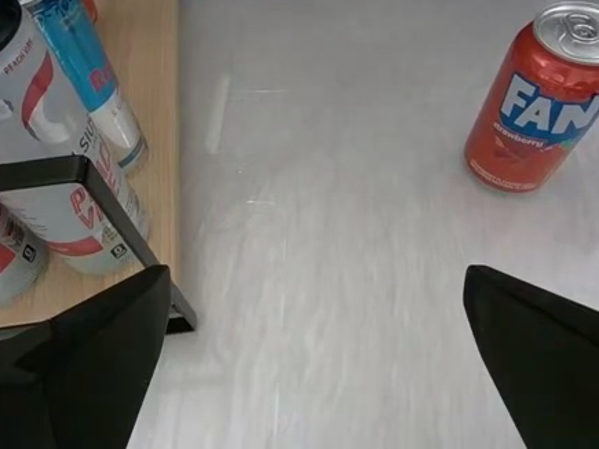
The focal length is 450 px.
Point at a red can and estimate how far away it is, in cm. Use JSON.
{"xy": [566, 65], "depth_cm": 24.2}
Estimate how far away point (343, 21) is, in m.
0.450
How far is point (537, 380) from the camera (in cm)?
8.0
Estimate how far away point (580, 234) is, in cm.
31.2
